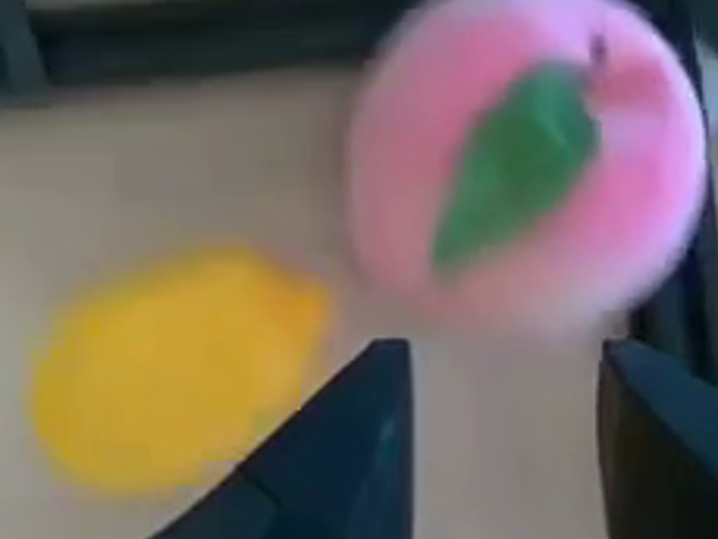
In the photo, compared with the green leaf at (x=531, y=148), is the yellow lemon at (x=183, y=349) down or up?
down

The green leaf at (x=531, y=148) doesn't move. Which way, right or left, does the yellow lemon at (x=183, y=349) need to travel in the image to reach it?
right

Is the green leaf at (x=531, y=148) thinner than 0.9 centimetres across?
no

